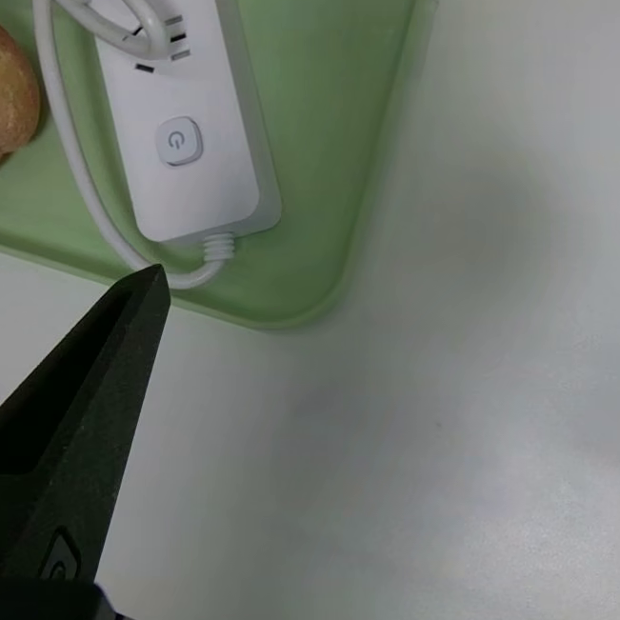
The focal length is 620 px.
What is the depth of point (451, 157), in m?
0.237
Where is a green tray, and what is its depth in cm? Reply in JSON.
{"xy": [324, 14], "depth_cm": 24.2}
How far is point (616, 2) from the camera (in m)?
0.224
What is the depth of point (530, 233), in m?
0.233
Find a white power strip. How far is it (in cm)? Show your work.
Location: (184, 98)
Edges: (114, 118), (255, 86)
Apparent span = √((255 − 114)² + (118 − 86)²) = 145 px
Actual span ≈ 5.3 cm
Distance = focal length × actual span / apparent span = 620 × 5.3 / 145 = 22.7 cm
